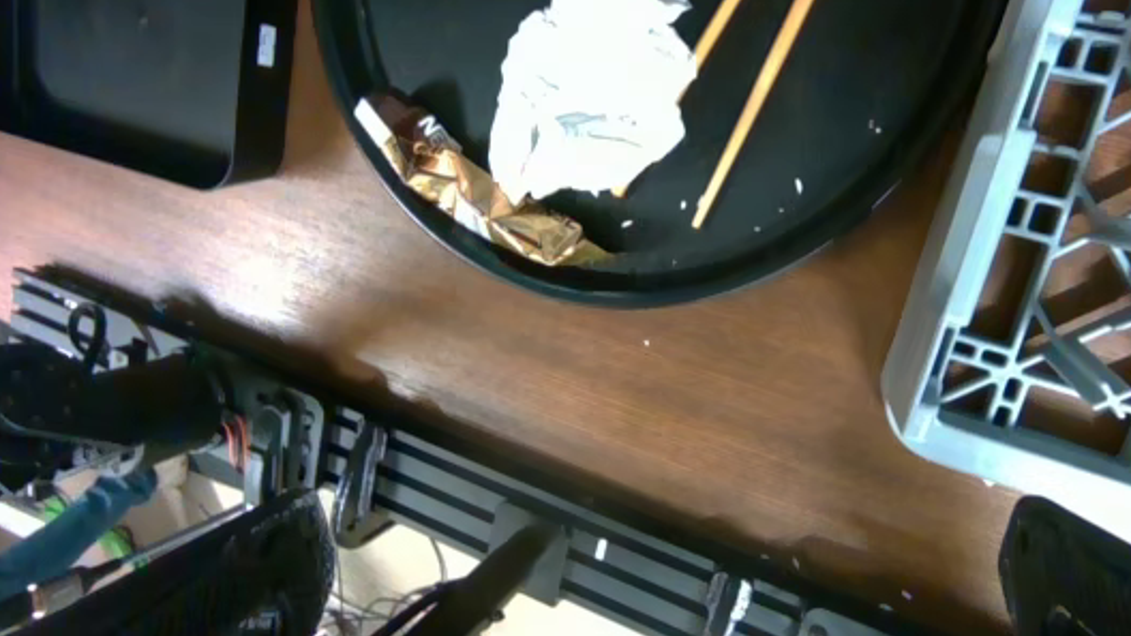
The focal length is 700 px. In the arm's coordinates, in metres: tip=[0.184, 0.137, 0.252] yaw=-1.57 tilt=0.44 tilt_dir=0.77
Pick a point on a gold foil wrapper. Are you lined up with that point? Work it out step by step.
Gold foil wrapper: at (540, 234)
Spot straight below the gripper: (824, 287)
Error right in the picture ≈ -0.140 m
Error up in the picture ≈ 0.023 m
Picture right, in the arm's axes = (cos(yaw), sin(yaw)) = (cos(-1.57), sin(-1.57)) = (0.001, -1.000)
Picture up, in the arm's axes = (-sin(yaw), cos(yaw)) = (1.000, 0.001)
Move = error right × picture right + error up × picture up = -0.140 × (0.001, -1.000) + 0.023 × (1.000, 0.001) = (0.023, 0.140) m
New position = tip + move = (0.184, 0.137) + (0.023, 0.140) = (0.207, 0.277) m
Length of the move = √(0.023² + 0.140²) = 0.142 m
Lined up (within 0.02 m)? 0.142 ≥ 0.02, so no
